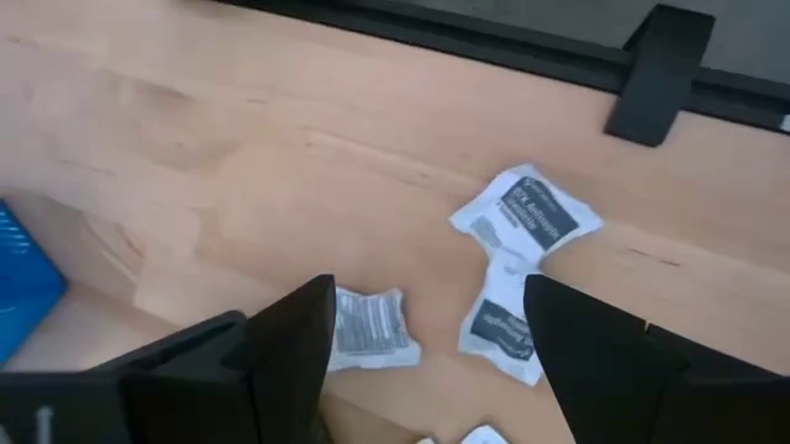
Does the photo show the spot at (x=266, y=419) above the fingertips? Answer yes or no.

no

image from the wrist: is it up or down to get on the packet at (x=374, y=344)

down

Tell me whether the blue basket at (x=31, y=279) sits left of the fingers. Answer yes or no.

yes

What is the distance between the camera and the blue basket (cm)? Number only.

24.7

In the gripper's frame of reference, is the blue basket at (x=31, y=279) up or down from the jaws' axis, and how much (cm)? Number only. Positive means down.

6.1

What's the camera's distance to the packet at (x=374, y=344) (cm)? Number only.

21.5

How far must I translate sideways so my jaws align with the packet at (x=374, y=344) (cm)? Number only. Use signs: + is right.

-2.3

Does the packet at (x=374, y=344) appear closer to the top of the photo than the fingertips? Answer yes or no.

no

